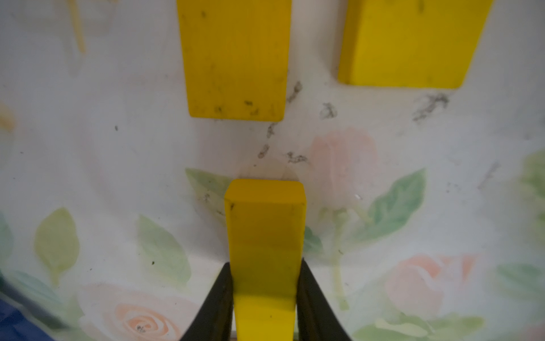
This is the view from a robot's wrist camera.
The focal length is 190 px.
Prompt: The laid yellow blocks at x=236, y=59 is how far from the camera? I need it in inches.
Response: 2.0 in

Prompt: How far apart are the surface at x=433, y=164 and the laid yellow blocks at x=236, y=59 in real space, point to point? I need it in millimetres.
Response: 79 mm

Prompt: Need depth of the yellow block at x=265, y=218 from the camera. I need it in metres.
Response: 0.070 m

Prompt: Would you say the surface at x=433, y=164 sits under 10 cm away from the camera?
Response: Yes

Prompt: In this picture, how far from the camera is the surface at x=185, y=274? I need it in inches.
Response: 4.3 in

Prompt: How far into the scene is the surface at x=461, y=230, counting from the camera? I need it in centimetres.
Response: 8.2 cm

